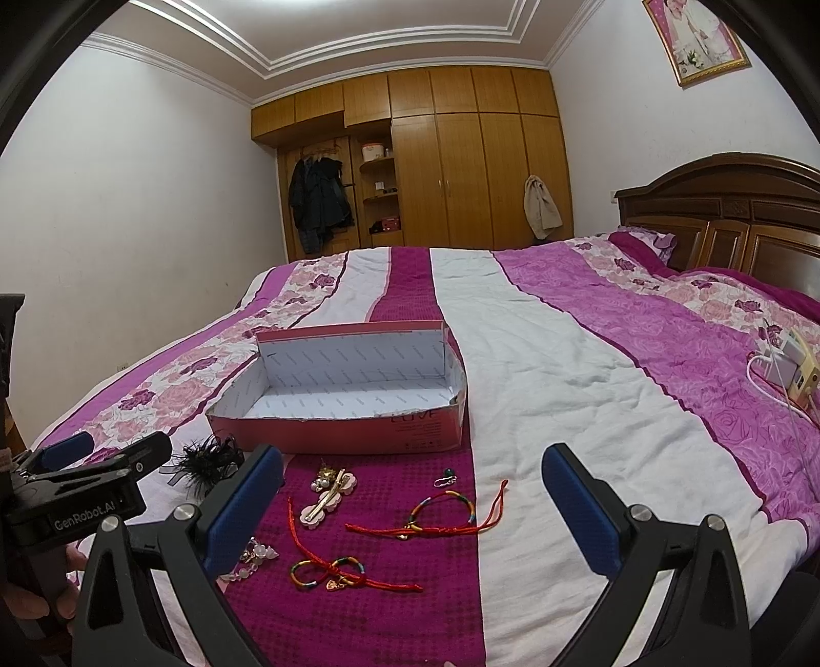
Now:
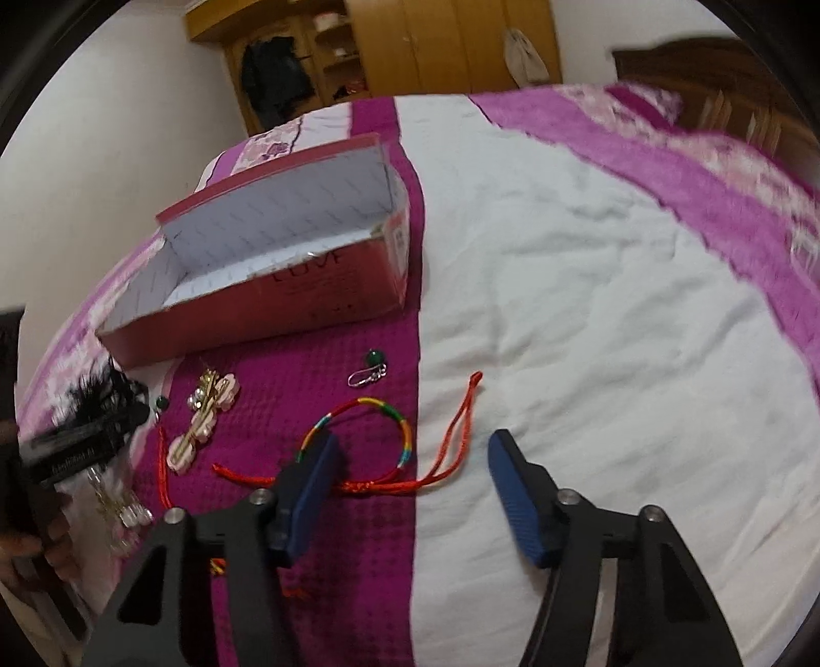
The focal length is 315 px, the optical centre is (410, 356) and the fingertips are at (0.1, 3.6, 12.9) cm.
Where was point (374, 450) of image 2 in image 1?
[454, 516]
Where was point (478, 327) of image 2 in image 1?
[506, 460]
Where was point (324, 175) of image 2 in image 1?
[400, 342]
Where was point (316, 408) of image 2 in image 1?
[417, 496]
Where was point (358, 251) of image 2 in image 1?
[444, 412]
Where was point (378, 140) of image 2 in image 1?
[442, 324]
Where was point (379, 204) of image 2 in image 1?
[435, 370]
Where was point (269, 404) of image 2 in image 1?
[384, 492]
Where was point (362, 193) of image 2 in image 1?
[424, 360]
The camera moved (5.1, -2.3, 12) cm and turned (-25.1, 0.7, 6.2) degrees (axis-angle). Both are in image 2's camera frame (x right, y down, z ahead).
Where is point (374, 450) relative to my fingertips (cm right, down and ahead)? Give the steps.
In image 1: (454, 516)
Lens distortion: too large to triangulate
Depth ≈ 12.0 cm
Right of the camera = (x − centre x) × depth / focal length = (374 − 410) × 12.0 / 315 = -1.4 cm
Down from the camera = (y − centre y) × depth / focal length = (450 − 356) × 12.0 / 315 = 3.6 cm
Offset = (right, down, depth) − fingertips = (-1.4, 3.6, 12.0) − (0.1, 3.6, 12.9) = (-1.5, 0.0, -0.9) cm
Between the fingers? yes
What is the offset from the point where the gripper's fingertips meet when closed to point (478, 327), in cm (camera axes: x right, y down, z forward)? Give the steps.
In image 1: (506, 460)
Lens distortion: too large to triangulate
Depth ≈ 15.5 cm
Right of the camera = (x − centre x) × depth / focal length = (478 − 410) × 15.5 / 315 = 3.3 cm
Down from the camera = (y − centre y) × depth / focal length = (327 − 356) × 15.5 / 315 = -1.4 cm
Offset = (right, down, depth) − fingertips = (3.3, -1.4, 15.5) − (0.1, 3.6, 12.9) = (3.2, -5.0, 2.6) cm
Between the fingers? no
